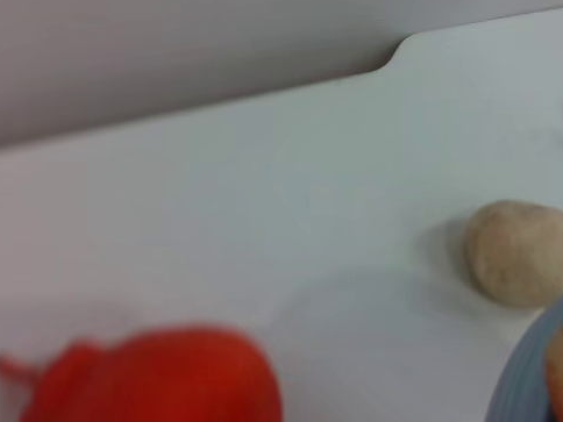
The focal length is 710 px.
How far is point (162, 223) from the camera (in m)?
0.33
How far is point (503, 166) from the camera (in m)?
0.43
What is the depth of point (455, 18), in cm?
49.4
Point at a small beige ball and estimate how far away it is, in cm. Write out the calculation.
Position in the image: (522, 251)
Edge pixels: (522, 201), (522, 309)
Size in the image = 309 - 201 = 108 px
True size ~ 5.3 cm
Distance = focal length * true size / size in the image = 710 * 5.3 / 108 = 34.8 cm
